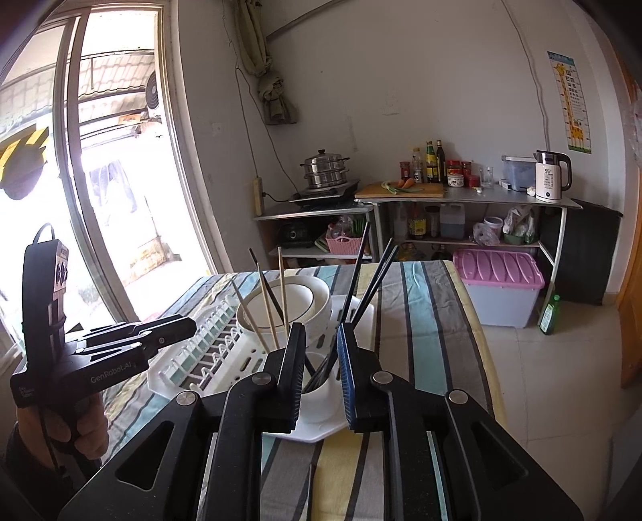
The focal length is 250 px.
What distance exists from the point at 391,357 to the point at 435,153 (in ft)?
4.40

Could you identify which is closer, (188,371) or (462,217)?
(188,371)

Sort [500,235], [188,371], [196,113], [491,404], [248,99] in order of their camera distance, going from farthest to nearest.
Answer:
[248,99] > [500,235] > [196,113] > [188,371] > [491,404]

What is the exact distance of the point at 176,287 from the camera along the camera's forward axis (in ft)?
8.28

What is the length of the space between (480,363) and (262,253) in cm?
144.3

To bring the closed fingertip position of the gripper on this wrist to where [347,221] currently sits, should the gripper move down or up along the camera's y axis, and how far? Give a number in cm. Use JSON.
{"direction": "up", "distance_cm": 29.3}

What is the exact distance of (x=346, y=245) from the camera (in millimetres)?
1306

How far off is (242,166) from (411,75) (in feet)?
3.90

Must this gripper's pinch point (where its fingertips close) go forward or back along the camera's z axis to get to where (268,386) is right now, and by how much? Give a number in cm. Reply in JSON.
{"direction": "back", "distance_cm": 5.5}

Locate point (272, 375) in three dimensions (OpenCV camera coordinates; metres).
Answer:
(-0.016, 0.037, 0.079)

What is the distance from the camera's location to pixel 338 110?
1.38 metres

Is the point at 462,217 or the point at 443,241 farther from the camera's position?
the point at 443,241

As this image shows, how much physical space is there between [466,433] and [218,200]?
1.38m

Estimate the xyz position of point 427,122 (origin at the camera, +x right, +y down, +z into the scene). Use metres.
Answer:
(0.649, -0.878, 1.186)

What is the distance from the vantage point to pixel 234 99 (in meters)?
1.18

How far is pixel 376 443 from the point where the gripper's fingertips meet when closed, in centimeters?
19.6

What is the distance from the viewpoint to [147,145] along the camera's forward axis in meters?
2.20

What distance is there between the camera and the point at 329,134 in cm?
148.7

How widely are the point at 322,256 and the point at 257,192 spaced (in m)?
0.55

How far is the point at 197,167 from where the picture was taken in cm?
111.1

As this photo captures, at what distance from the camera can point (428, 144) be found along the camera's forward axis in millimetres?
1223

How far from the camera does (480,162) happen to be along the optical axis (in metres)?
1.14

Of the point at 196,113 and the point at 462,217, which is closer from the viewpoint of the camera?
the point at 196,113

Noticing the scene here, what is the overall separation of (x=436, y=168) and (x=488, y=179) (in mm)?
325

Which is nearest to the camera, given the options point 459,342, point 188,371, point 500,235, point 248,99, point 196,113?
point 459,342

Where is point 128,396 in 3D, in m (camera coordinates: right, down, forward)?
(-0.362, 0.243, 0.315)

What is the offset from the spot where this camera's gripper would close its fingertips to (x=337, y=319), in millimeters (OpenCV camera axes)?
(32, 52, 300)
